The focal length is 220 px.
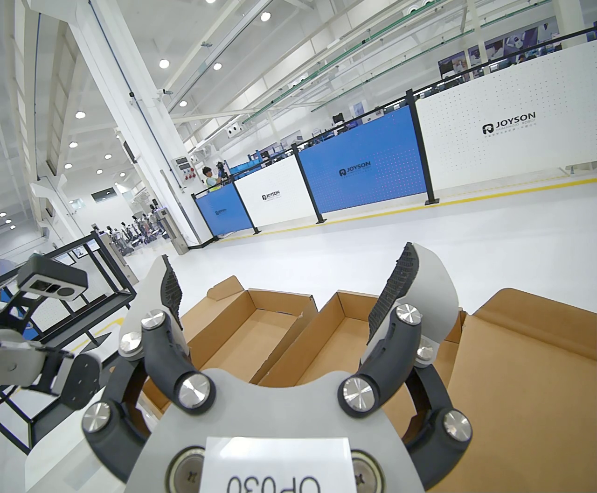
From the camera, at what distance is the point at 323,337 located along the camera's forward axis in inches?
16.61

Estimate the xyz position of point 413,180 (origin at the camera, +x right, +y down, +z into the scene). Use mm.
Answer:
(1477, -698, 2384)

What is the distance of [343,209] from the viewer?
2.94 metres

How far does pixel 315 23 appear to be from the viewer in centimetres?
416.2

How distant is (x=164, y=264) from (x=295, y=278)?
202.4 centimetres

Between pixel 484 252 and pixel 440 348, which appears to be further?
pixel 484 252

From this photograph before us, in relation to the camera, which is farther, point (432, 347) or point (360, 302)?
point (360, 302)

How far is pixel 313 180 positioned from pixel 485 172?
1.85 m

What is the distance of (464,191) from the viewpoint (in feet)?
7.24

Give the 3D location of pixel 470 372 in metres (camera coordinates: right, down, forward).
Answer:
(0.220, 0.145, 0.238)

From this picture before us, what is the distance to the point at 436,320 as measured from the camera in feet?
0.26

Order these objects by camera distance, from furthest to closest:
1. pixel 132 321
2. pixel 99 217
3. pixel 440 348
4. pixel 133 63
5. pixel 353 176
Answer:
pixel 99 217 → pixel 133 63 → pixel 353 176 → pixel 440 348 → pixel 132 321

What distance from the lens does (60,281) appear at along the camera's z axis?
0.887ft

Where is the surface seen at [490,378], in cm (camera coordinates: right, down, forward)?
(23.9, 14.9, 23.0)

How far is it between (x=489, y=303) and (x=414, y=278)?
30.7 cm

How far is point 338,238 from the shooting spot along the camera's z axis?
250.9cm

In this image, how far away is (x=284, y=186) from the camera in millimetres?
3200

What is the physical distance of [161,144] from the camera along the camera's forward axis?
358.6 cm

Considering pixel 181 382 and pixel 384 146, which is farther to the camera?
pixel 384 146

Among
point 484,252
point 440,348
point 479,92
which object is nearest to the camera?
point 440,348

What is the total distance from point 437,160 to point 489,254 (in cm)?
128.6

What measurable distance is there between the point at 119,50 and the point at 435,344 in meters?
4.40

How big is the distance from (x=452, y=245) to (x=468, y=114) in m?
1.33
